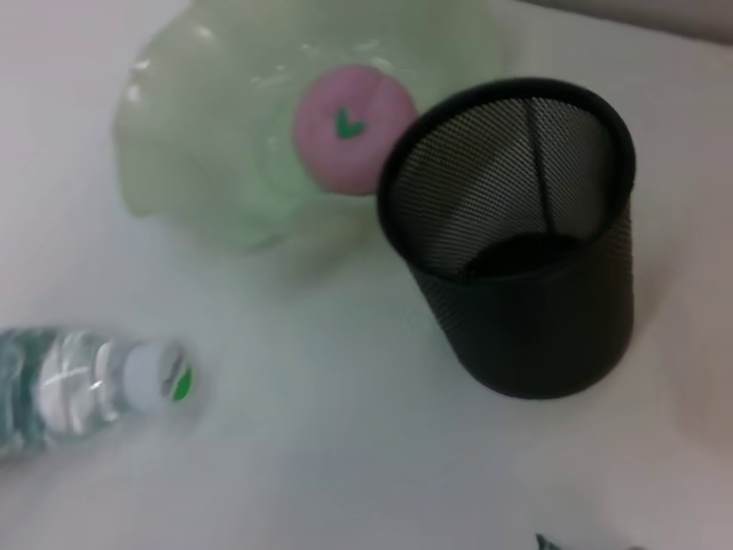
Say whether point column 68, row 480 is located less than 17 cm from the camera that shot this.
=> nope
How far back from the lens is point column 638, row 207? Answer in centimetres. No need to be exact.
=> 32 cm from the camera.
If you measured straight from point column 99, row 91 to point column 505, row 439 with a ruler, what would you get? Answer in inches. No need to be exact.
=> ~16 in
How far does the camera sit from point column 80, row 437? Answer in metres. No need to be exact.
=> The camera is 0.35 m from point column 80, row 437.
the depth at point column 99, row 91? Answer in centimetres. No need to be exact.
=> It's 52 cm away.
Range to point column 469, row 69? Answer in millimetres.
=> It's roughly 386 mm from the lens.
